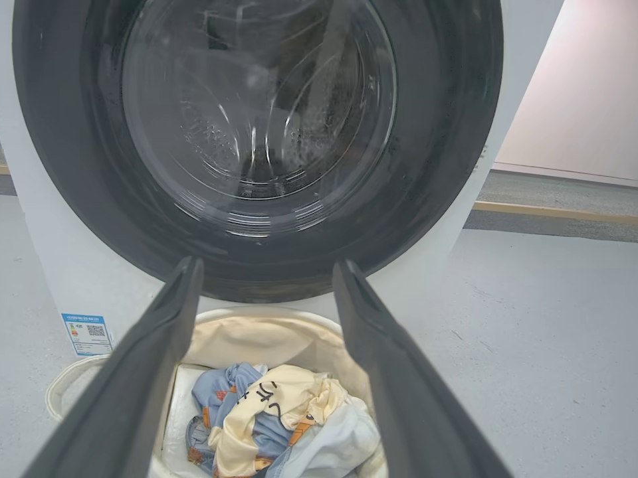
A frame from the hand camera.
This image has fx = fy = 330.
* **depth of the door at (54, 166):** 317 mm
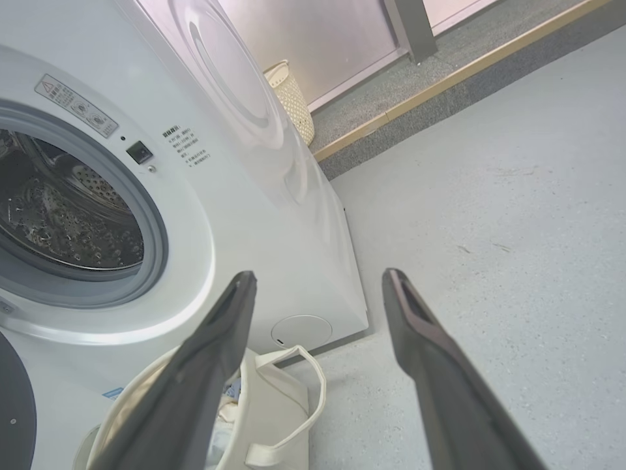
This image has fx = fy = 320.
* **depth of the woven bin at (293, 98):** 970 mm
